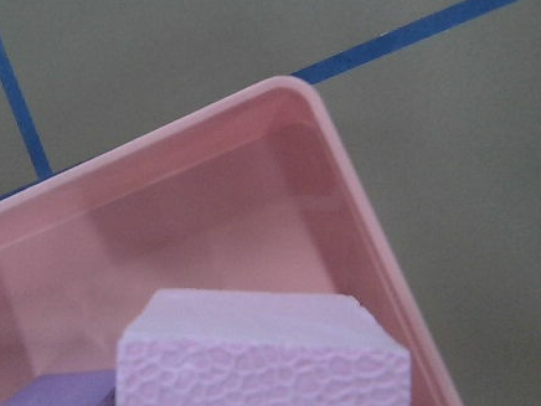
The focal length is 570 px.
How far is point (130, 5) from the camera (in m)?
0.309
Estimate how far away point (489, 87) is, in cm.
26.8
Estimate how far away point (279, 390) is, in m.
0.115
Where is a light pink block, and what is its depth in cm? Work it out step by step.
Pixel: (235, 369)
Edges: (118, 368), (410, 368)
Size in the image = 410 - 118 = 292 px
Physical size ≈ 5.9 cm
Distance = focal length * physical size / size in the image = 570 * 5.9 / 292 = 11.5 cm
